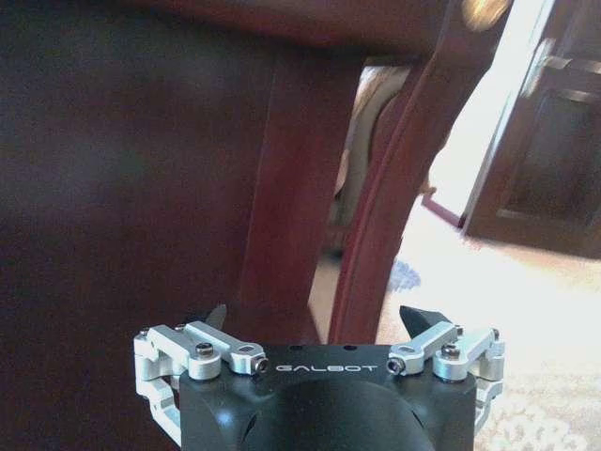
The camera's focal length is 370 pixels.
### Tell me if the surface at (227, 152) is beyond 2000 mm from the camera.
No.

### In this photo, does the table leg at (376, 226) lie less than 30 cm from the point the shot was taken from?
No.

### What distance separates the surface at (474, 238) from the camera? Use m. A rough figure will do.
I'd say 2.03 m.

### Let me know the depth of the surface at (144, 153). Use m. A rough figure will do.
Somewhere near 0.75 m.

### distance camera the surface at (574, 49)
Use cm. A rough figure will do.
Approximately 168 cm.

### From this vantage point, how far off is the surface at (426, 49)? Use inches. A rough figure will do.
15 in or so.

